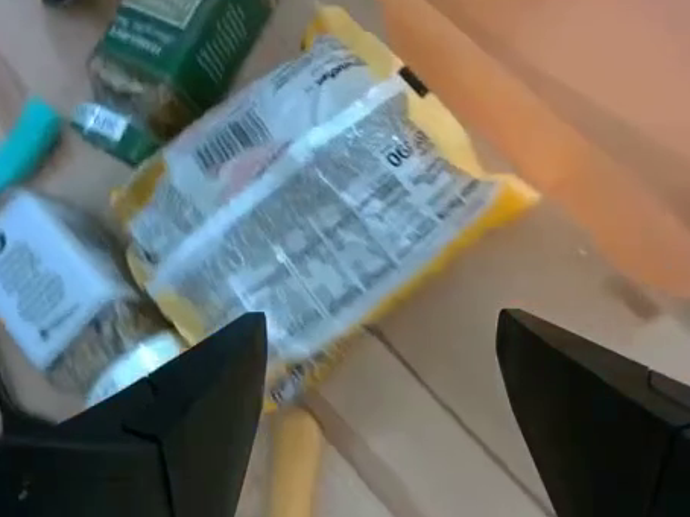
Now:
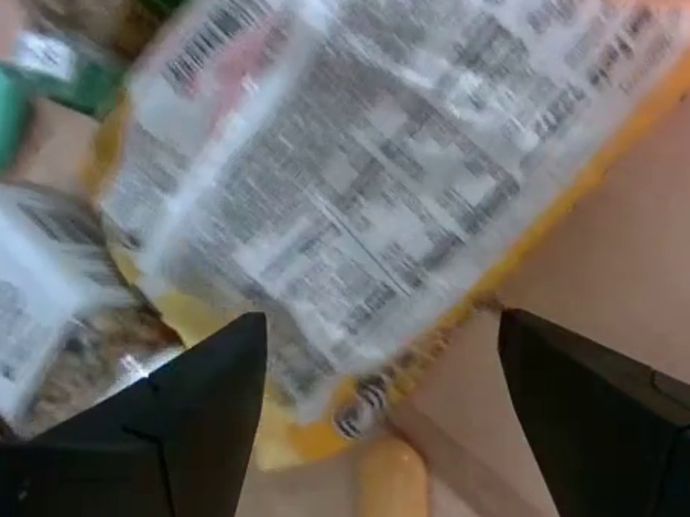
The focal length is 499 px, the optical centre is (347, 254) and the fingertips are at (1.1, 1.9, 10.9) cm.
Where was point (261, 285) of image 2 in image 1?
[241, 300]
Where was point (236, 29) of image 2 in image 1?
[248, 143]
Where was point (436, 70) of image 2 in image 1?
[361, 196]
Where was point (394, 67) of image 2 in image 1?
[338, 190]
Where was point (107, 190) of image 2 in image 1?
[136, 221]
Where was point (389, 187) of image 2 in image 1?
[324, 254]
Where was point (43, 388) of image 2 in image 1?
[68, 348]
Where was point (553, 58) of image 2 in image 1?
[422, 201]
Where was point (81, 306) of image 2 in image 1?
[106, 297]
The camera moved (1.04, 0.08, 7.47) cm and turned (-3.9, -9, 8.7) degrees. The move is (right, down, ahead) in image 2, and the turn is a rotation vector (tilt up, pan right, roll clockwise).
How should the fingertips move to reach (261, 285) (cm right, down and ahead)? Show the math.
In image 1: (241, 300)
Lens distortion: small
Without the rotation = (241, 300) rotated by (3.9, 9, -8.7) degrees = (326, 275)
Disparity in x = 326 - 261 = 65 px
Pixels from centre = 326 - 347 = -21 px
Depth = (focal length · move right - pixels from centre · move ahead) / disparity = (499 · 1.04 - (-21) · 7.47) / 65 = (518.96 - (-156.87)) / 65 = 675.83 / 65 = 10.4 cm
Right of the camera = (x - centre x) · depth / focal length = (261 - 347) · 10.4 / 499 = -1.8 cm
Down from the camera = (y - centre y) · depth / focal length = (285 - 254) · 10.4 / 499 = 0.6 cm
Offset = (right, down, depth) - fingertips = (-1.8, 0.6, 10.4) - (1.1, 1.9, 10.9) = (-2.9, -1.3, -0.5) cm
Between the fingers? maybe
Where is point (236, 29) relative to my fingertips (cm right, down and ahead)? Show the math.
In image 1: (248, 143)
Lens distortion: small
Without the rotation = (248, 143) rotated by (3.9, 9, -8.7) degrees = (308, 120)
Disparity in y = 120 - 29 = 91 px
Pixels from centre = 120 - 254 = -134 px
Depth = (focal length · move down - pixels from centre · move ahead) / disparity = (499 · 0.08 - (-134) · 7.47) / 91 = (39.92 - (-1000.98)) / 91 = 1040.9 / 91 = 11.4 cm
Right of the camera = (x - centre x) · depth / focal length = (236 - 347) · 11.4 / 499 = -2.5 cm
Down from the camera = (y - centre y) · depth / focal length = (29 - 254) · 11.4 / 499 = -5.1 cm
Offset = (right, down, depth) - fingertips = (-2.5, -5.1, 11.4) - (1.1, 1.9, 10.9) = (-3.6, -7.0, 0.5) cm
Between the fingers? no
